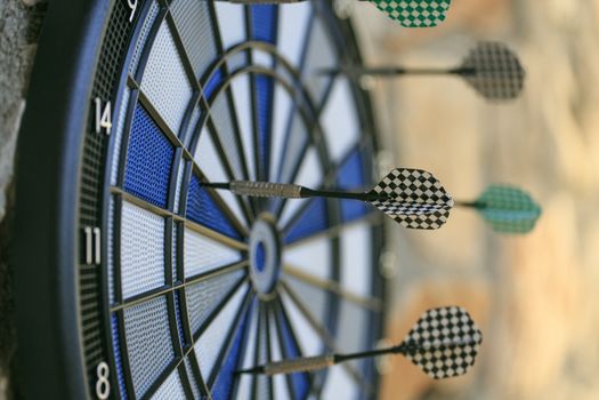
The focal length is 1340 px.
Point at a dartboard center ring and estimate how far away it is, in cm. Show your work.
Pixel: (265, 255)
Edges: (265, 213), (265, 298)
Size in the image = 298 - 213 = 85 px
Physical size ≈ 4.3 cm
Distance from the camera = focal length × physical size / size in the image = 1340 × 4.3 / 85 = 67.8 cm
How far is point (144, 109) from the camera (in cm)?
56.0
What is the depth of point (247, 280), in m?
0.65
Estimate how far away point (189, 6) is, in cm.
59.9
